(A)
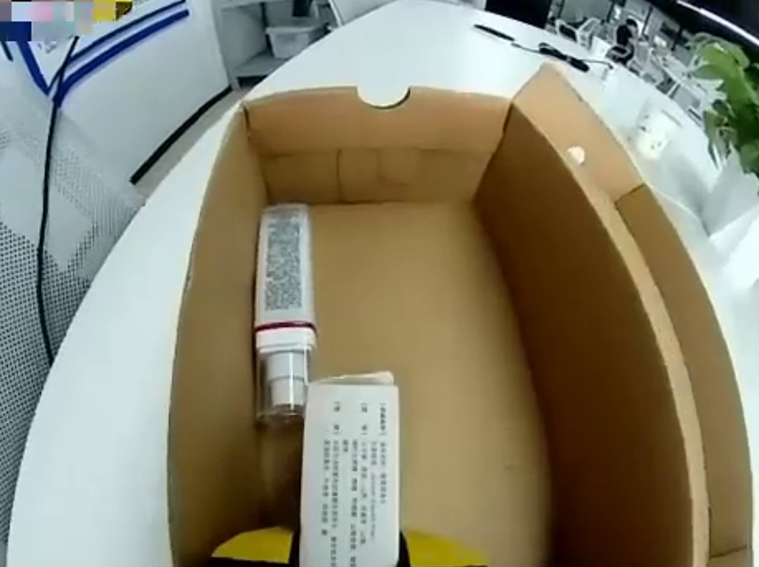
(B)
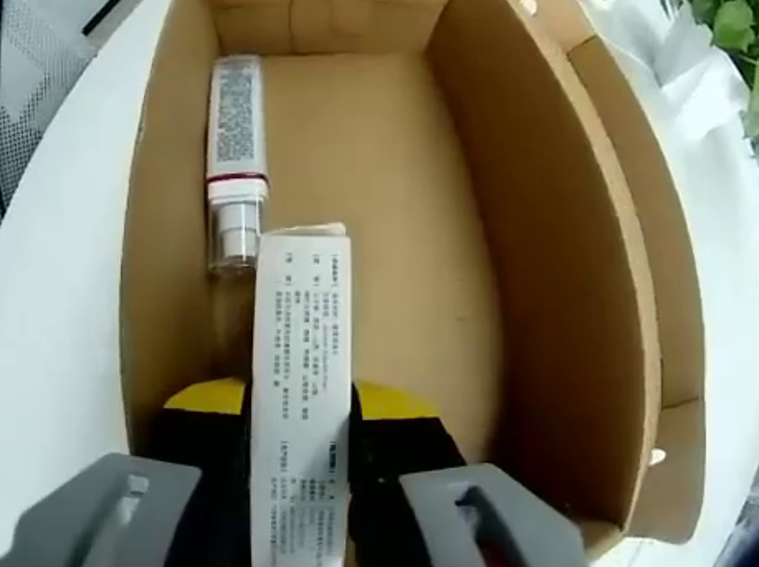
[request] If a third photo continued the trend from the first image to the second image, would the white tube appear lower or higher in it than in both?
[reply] higher
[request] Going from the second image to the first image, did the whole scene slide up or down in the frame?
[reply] down
